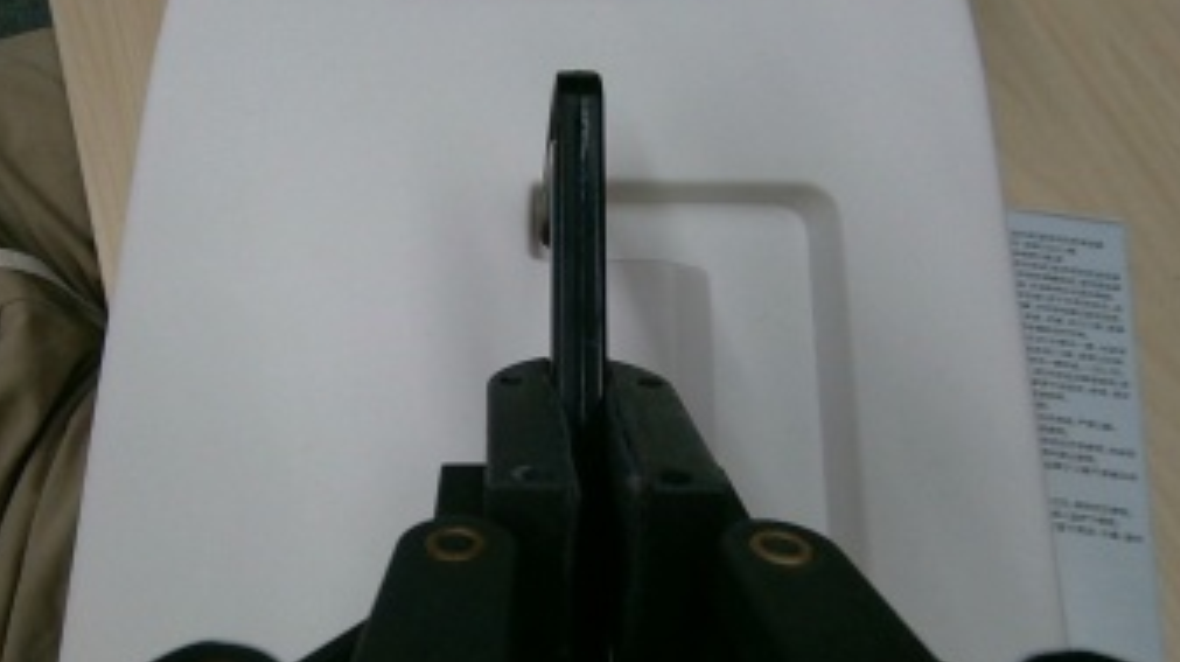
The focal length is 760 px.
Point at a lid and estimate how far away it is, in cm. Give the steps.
Position in the image: (299, 295)
Edge pixels: (106, 367), (1005, 274)
Size in the image = sqrt((1005 - 106)^2 + (367 - 274)^2) = 904 px
Physical size ≈ 16.6 cm
Distance = focal length * physical size / size in the image = 760 * 16.6 / 904 = 14.0 cm
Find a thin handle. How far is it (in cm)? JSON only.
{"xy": [579, 208], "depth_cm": 9.9}
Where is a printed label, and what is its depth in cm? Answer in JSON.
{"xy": [1087, 404], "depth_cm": 18.5}
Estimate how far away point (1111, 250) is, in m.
0.198
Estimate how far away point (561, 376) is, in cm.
9.6
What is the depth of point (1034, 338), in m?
0.191
